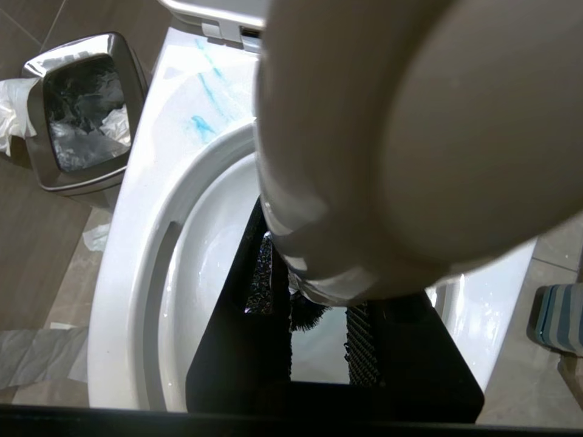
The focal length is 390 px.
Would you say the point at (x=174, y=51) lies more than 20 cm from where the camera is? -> yes
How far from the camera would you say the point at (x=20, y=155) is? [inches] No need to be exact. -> 24
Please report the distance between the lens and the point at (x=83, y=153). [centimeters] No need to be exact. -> 57
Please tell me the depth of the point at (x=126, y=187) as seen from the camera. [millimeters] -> 378
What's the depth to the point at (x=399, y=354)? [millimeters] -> 79
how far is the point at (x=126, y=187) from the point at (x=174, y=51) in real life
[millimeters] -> 148
